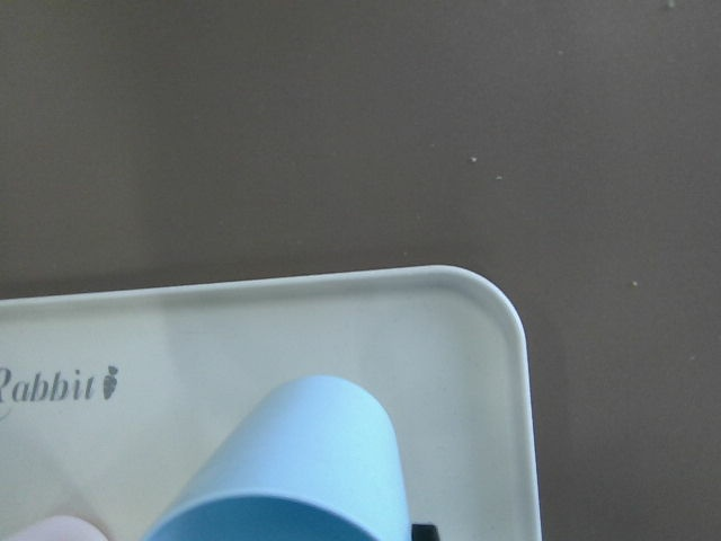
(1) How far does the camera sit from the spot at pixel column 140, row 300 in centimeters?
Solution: approximately 24.4cm
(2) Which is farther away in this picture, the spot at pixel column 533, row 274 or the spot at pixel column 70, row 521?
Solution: the spot at pixel column 70, row 521
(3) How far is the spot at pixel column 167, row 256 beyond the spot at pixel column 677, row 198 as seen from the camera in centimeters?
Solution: approximately 3.8cm
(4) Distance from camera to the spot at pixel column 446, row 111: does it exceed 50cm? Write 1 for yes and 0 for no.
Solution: 0
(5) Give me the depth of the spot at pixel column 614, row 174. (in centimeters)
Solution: approximately 21.0cm
